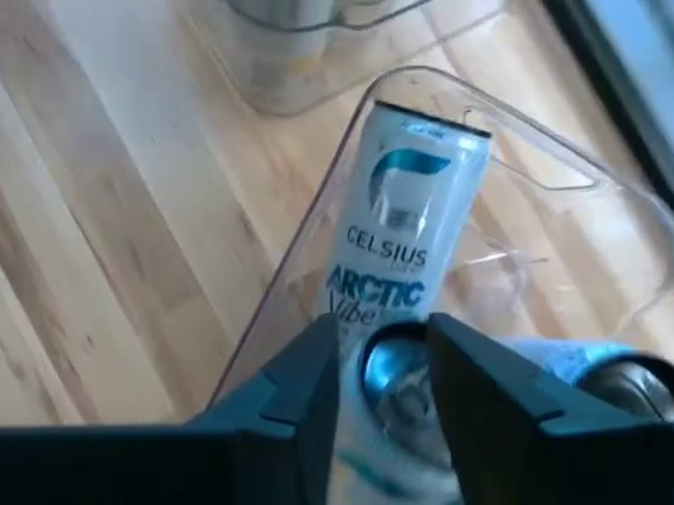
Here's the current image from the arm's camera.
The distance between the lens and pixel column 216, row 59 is 292 mm.
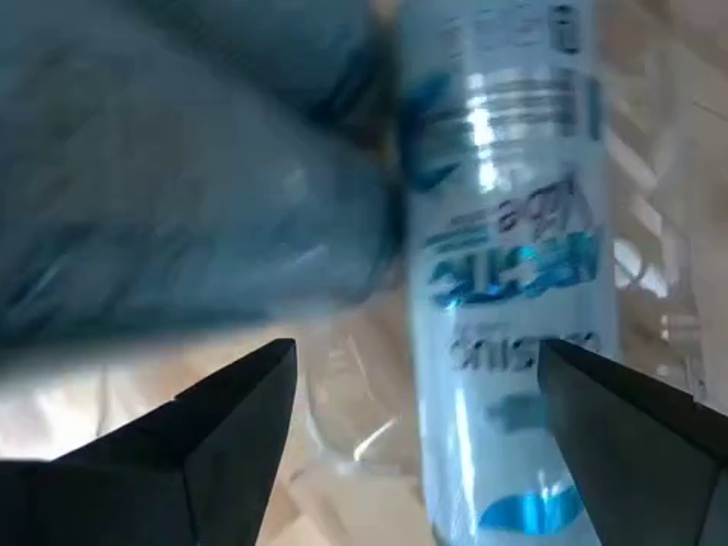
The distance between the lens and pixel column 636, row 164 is 158 mm.
